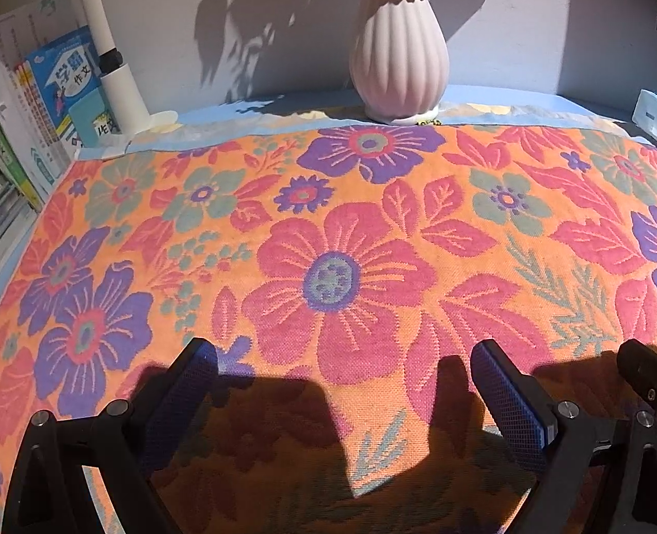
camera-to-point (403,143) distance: 233 millimeters
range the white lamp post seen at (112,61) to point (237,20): 178 millimeters
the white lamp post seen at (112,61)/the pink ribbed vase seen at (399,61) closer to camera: the pink ribbed vase
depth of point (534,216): 168 millimeters
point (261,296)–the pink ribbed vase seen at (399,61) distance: 207 millimeters
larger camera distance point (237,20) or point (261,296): point (237,20)
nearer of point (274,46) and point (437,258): point (437,258)
